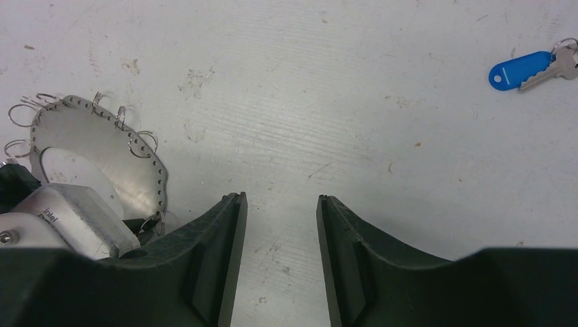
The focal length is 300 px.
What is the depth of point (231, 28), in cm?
27.0
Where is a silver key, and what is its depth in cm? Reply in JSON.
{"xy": [562, 67], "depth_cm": 22.4}
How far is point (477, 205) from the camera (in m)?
0.231
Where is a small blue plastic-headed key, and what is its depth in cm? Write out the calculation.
Location: (512, 71)
Opposite edges: (517, 57), (524, 81)
Apparent size = √((524 - 517)² + (81 - 57)²) = 25 px
True size ≈ 1.9 cm
Distance = focal length · true size / apparent size = 300 · 1.9 / 25 = 22.8 cm
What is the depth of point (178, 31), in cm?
27.9
